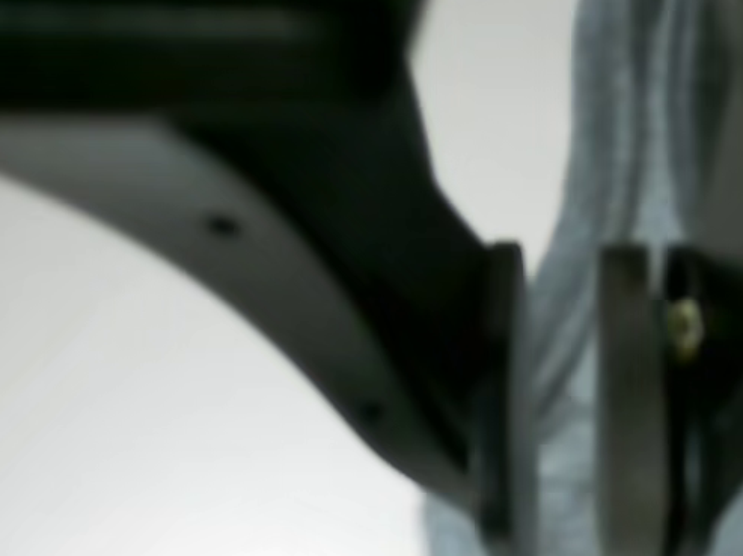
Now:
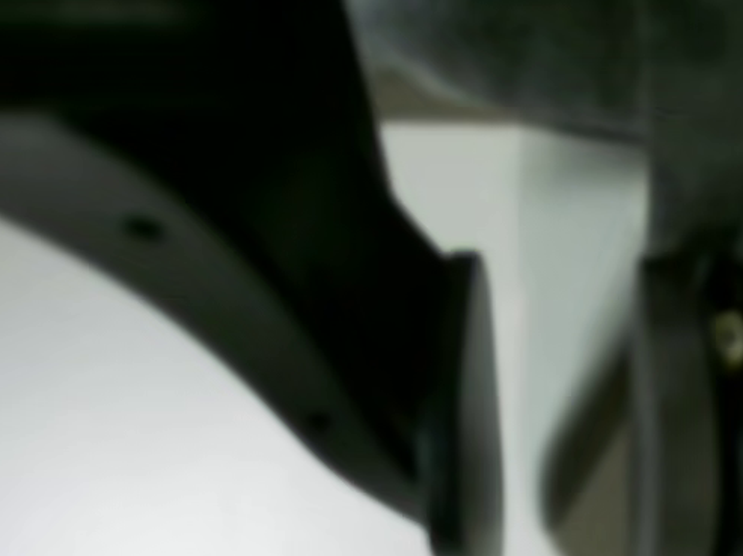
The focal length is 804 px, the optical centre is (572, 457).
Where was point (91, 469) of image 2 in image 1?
out of view
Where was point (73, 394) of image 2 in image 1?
out of view
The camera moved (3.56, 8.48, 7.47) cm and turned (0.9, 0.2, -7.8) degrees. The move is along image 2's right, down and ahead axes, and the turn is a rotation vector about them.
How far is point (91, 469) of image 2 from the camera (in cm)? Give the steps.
Match in image 1: out of view, so can't triangulate
Estimated depth ≈ 15.6 cm
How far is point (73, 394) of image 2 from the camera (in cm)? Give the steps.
Match in image 1: out of view, so can't triangulate
Estimated depth ≈ 15.8 cm
